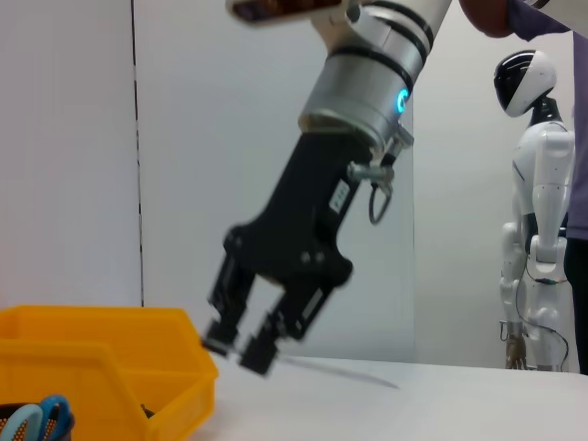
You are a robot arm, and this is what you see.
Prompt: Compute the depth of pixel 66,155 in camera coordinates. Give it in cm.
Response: 72

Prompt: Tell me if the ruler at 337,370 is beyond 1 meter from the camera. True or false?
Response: False.

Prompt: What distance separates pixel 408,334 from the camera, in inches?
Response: 33

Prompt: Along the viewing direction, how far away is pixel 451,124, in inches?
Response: 97

